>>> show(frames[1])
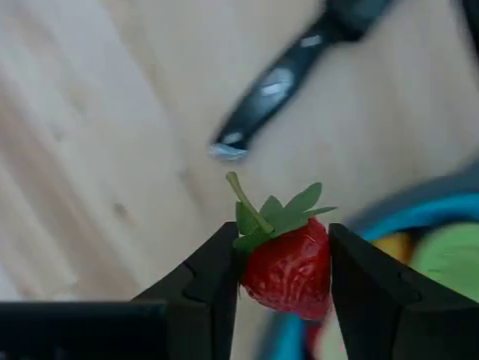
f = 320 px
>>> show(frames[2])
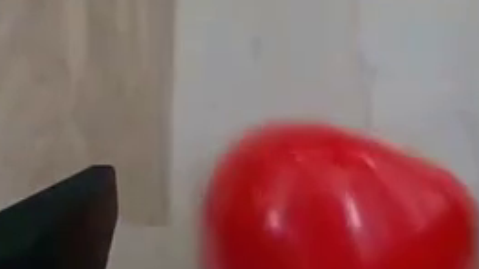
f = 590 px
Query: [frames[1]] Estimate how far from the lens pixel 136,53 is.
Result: 252 millimetres.
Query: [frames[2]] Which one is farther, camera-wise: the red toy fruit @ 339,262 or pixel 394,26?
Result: Pixel 394,26.
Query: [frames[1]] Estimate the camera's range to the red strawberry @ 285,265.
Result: 88 millimetres.
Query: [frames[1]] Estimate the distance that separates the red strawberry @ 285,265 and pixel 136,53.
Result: 223 millimetres.
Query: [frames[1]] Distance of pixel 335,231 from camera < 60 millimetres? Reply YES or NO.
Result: NO.
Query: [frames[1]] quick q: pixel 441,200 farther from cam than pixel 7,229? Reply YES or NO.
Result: NO.
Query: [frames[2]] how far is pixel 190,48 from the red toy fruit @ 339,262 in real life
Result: 60 millimetres.
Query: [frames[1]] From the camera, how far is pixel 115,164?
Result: 255 millimetres.
